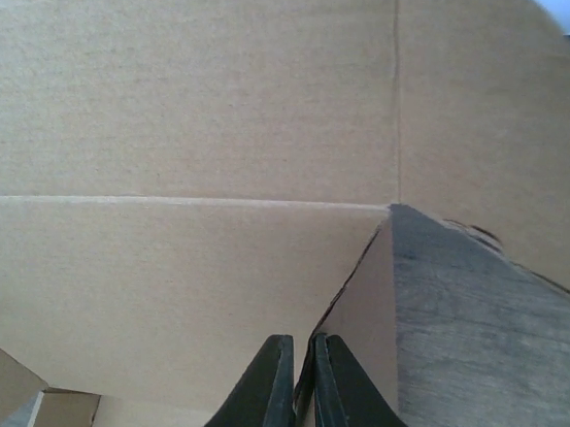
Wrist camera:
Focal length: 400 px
In this picture, how far from the camera is the spot at pixel x=410, y=360? Reply in plain English.
=> Close to 302 mm.
Quick one: depth of the spot at pixel x=526, y=282? Reply in plain English.
=> It's about 303 mm away.
Judging from the image, how far is the spot at pixel x=430, y=395 from the spot at pixel x=410, y=360? Reply in plain English.
=> 27 mm or so.
Is it the spot at pixel x=335, y=400 or the spot at pixel x=429, y=376 that's farther from the camera? Reply in plain English.
=> The spot at pixel x=429, y=376.
Report the depth value at the spot at pixel x=443, y=284. Reply in plain English.
=> Roughly 320 mm.
Say the depth of the spot at pixel x=430, y=395. Reply in plain English.
=> 287 mm from the camera.
From the spot at pixel x=523, y=357, how far is the spot at pixel x=335, y=400? Reply in plain English.
=> Close to 279 mm.
Measure the straight-line distance from the spot at pixel x=443, y=284 to the spot at pixel x=429, y=376. Reply in plain English.
=> I'd say 73 mm.
